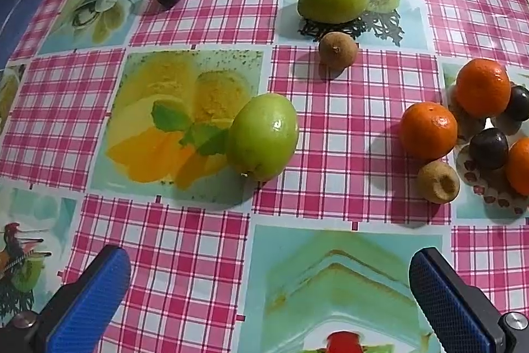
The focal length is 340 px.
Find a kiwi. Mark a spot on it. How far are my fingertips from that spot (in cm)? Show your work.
Where the fingertips would meet: at (266, 236), depth ≈ 13.1 cm
Kiwi: at (338, 50), depth ≈ 20.6 cm
Ahead = object depth - fingertip depth = 20.6 - 13.1 = 7.5 cm
Right of the fingertips ≈ 4.6 cm
Down from the fingertips ≈ -9.8 cm
Total distance = √(ahead² + right² + down²) = √(7.5² + 4.6² + (-9.8)²) = 13.2 cm
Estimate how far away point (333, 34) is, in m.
0.211
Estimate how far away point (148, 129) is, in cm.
22.6
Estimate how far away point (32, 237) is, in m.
0.203
